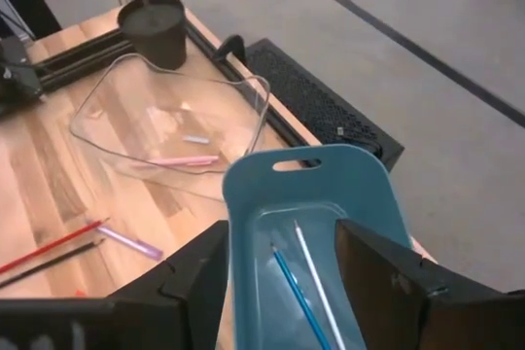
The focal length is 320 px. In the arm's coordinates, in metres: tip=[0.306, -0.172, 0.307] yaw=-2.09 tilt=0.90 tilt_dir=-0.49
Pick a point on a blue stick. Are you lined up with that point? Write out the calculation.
Blue stick: at (312, 320)
Spot straight below the gripper: (269, 326)
Offset right in the picture ~ 0.052 m
Offset up in the picture ~ 0.006 m
Picture right, in the arm's axes = (cos(yaw), sin(yaw)) = (cos(-2.09), sin(-2.09)) = (-0.496, -0.868)
Picture up, in the arm's axes = (-sin(yaw), cos(yaw)) = (0.868, -0.496)
Move = offset right * picture right + offset up * picture up = 0.052 * (-0.496, -0.868) + 0.006 * (0.868, -0.496) = (-0.021, -0.048) m
New position = tip + move = (0.306, -0.172) + (-0.021, -0.048) = (0.285, -0.220) m
Distance to move = sqrt((-0.021)**2 + (-0.048)**2) = 0.052 m
Lined up (within 0.02 m)? 0.052 >= 0.02, so no
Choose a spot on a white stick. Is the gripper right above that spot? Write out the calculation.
White stick: at (297, 227)
Spot straight below the gripper: (269, 326)
Offset right in the picture ~ 0.041 m
Offset up in the picture ~ 0.125 m
Picture right, in the arm's axes = (cos(yaw), sin(yaw)) = (cos(-2.09), sin(-2.09)) = (-0.496, -0.868)
Picture up, in the arm's axes = (-sin(yaw), cos(yaw)) = (0.868, -0.496)
Move = offset right * picture right + offset up * picture up = 0.041 * (-0.496, -0.868) + 0.125 * (0.868, -0.496) = (0.088, -0.098) m
New position = tip + move = (0.306, -0.172) + (0.088, -0.098) = (0.394, -0.270) m
Distance to move = sqrt(0.088**2 + (-0.098)**2) = 0.132 m
Lined up (within 0.02 m)? 0.132 >= 0.02, so no
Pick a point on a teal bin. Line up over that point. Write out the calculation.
Teal bin: at (327, 192)
Spot straight below the gripper: (269, 326)
Offset right in the picture ~ 0.083 m
Offset up in the picture ~ 0.166 m
Picture right, in the arm's axes = (cos(yaw), sin(yaw)) = (cos(-2.09), sin(-2.09)) = (-0.496, -0.868)
Picture up, in the arm's axes = (-sin(yaw), cos(yaw)) = (0.868, -0.496)
Move = offset right * picture right + offset up * picture up = 0.083 * (-0.496, -0.868) + 0.166 * (0.868, -0.496) = (0.103, -0.154) m
New position = tip + move = (0.306, -0.172) + (0.103, -0.154) = (0.409, -0.326) m
Distance to move = sqrt(0.103**2 + (-0.154)**2) = 0.185 m
Already lined up (within 0.02 m)? 0.185 >= 0.02, so no
